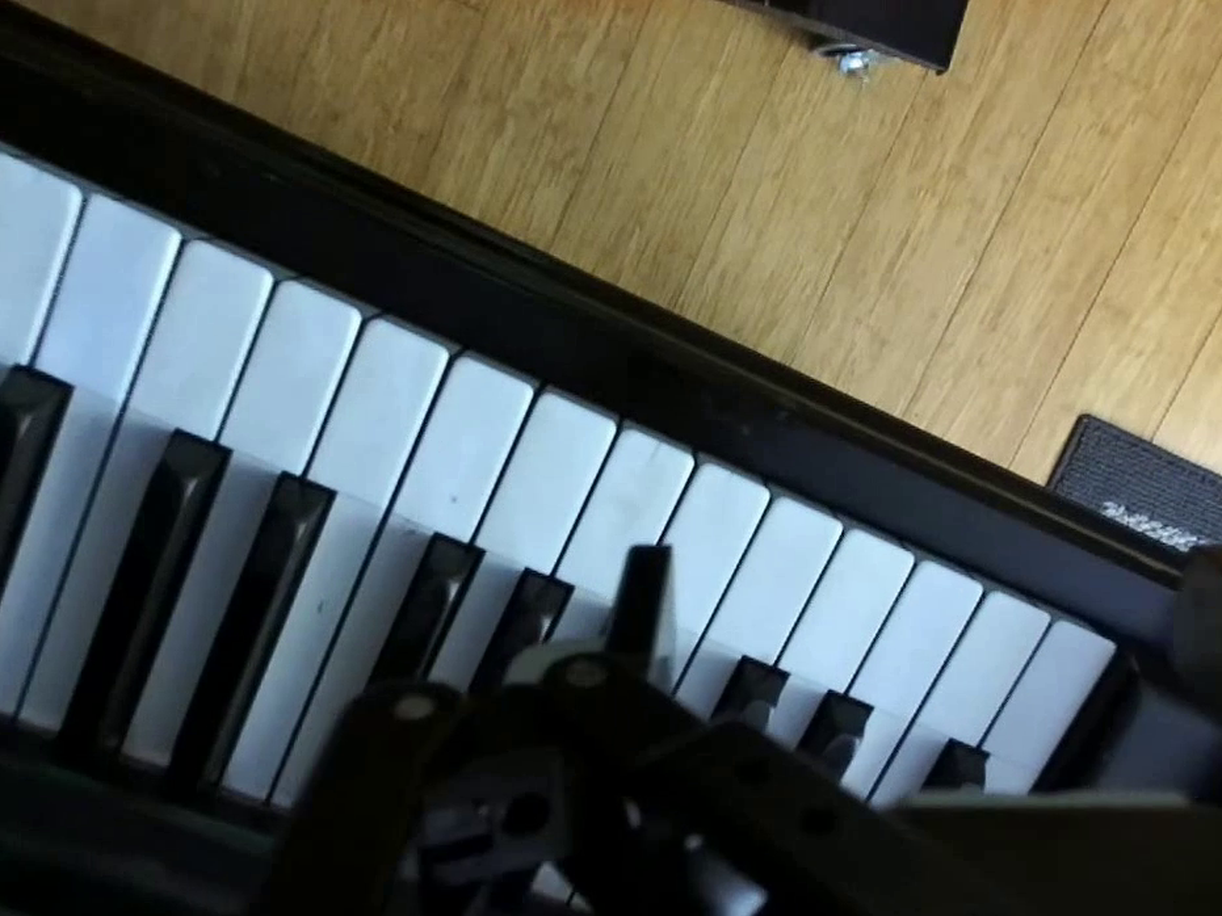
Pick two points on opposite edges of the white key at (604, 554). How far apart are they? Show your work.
Real span ≈ 6.4 cm
Opposite edges: (563, 638), (662, 440)
Span in the image = √((662 − 563)² + (638 − 440)²) = 221 px
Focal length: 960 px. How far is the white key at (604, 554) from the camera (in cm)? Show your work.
Depth = focal length × real span / span in the image = 960 × 6.4 / 221 = 27.8 cm
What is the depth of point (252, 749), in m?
0.276
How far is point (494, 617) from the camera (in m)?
0.272
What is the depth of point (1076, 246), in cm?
98.5
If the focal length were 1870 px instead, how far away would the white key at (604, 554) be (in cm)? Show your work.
Depth = focal length × real span / span in the image = 1870 × 6.4 / 221 = 54.2 cm
